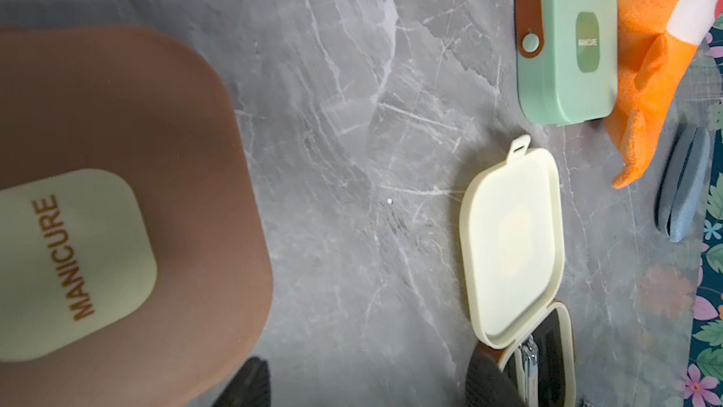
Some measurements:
> how far left right up down to get on the brown case at (31, 223)
Give it in m. Answer in a sentence.
In the wrist camera view, aligning the jaws with the brown case at (31, 223) takes a move of 0.085m left and 0.030m up.
> By how much should the gripper move forward to bring its tips level with the brown case at (31, 223)? Give it in m. Answer in a sentence.
The along-axis distance from the fingertips to the brown case at (31, 223) works out to 0.017m.
